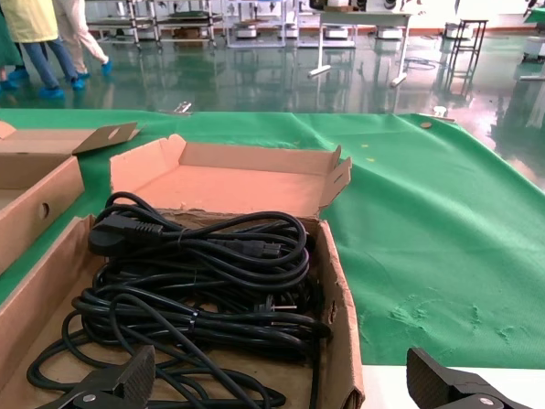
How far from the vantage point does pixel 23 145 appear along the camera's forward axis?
583 millimetres

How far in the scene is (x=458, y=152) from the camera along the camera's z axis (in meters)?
0.568

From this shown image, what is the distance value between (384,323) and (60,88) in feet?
13.794

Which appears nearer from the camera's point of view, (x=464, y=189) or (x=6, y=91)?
(x=464, y=189)

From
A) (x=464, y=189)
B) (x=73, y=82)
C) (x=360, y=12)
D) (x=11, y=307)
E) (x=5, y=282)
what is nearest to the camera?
(x=11, y=307)

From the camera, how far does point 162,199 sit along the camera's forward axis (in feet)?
1.386

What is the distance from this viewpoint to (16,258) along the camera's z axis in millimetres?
363

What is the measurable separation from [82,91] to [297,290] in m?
3.924

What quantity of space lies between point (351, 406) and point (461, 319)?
0.150 m

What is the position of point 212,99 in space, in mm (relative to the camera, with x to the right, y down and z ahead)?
(-546, -957, 3269)

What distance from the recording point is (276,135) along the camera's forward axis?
637mm

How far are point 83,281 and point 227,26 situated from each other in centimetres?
534.8

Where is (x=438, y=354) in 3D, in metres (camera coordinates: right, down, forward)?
(0.125, 0.113, 0.266)

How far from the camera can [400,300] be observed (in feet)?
1.032

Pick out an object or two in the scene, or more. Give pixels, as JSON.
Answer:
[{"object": "cords", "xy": [196, 282]}]

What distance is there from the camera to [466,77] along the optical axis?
3.748m

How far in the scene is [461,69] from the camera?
3977 millimetres

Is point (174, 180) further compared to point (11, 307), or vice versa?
point (174, 180)
